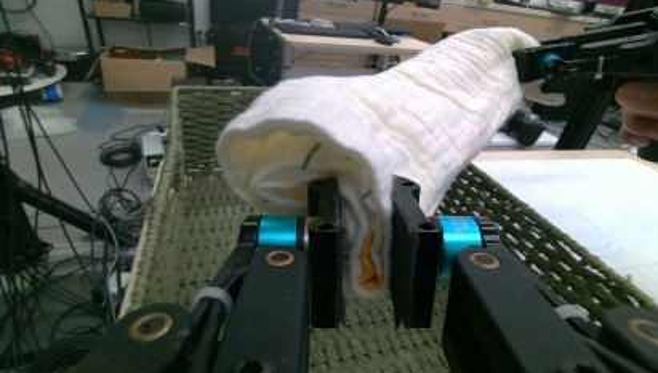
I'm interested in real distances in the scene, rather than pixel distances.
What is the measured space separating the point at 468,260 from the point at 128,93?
268.1 centimetres

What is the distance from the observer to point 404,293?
0.270 ft

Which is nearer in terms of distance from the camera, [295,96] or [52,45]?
[295,96]

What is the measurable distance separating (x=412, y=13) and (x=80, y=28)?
2.459 metres

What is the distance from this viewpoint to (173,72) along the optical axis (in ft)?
7.365

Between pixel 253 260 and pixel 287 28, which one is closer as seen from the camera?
pixel 253 260

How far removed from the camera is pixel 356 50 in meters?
1.538

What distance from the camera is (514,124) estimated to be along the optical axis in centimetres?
246.8

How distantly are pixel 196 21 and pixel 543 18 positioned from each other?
2.772m

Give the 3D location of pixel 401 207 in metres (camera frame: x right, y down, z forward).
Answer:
(0.018, 0.005, 0.088)

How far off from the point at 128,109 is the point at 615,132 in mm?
3853

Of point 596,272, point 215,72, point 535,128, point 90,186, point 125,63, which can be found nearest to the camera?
point 596,272

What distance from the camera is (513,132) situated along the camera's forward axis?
248.2 cm

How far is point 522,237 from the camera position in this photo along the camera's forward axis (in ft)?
0.852

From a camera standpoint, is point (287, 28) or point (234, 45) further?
point (234, 45)

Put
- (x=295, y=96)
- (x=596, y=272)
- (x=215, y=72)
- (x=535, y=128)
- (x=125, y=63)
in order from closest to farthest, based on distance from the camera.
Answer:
(x=295, y=96), (x=596, y=272), (x=125, y=63), (x=535, y=128), (x=215, y=72)

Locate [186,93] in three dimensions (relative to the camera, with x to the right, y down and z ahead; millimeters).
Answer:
(-165, -108, 399)

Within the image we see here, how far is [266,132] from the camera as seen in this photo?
0.099 m

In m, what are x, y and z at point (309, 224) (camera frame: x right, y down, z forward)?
(-0.004, 0.009, 0.080)

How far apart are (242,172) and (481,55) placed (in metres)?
0.205

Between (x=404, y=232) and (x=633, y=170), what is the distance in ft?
2.769

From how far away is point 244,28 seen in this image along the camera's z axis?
8.082 ft

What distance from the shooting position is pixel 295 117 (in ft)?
0.313
